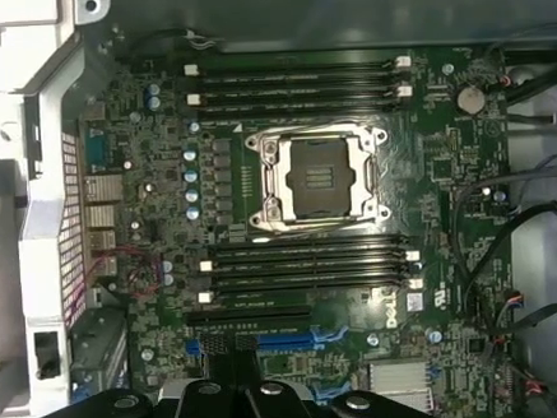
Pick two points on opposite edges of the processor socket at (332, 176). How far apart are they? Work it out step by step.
True size ≈ 8.1 cm
Endpoints: (262, 180), (375, 174)
Size in pixels = sqrt((375 - 262)^2 + (180 - 174)^2) = 113 px
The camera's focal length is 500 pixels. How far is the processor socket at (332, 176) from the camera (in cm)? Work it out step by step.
Depth = focal length * true size / size in pixels = 500 * 8.1 / 113 = 35.8 cm
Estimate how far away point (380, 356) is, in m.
0.365
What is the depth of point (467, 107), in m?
0.356
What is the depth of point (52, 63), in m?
0.213
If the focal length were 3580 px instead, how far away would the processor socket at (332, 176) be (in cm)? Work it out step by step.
Depth = focal length * true size / size in pixels = 3580 * 8.1 / 113 = 256.6 cm
